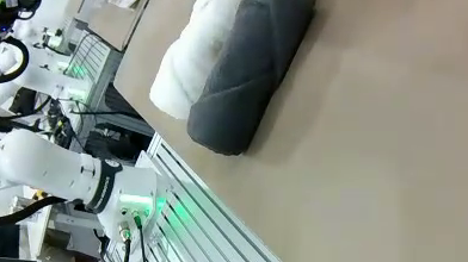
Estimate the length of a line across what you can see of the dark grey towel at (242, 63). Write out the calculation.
Real span ≈ 7.8 cm
Opposite edges: (221, 53), (280, 81)
Span in the image = √((280 − 221)² + (81 − 53)²) = 65 px
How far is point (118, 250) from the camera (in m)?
1.044
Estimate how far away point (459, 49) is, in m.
0.349
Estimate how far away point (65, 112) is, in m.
1.857
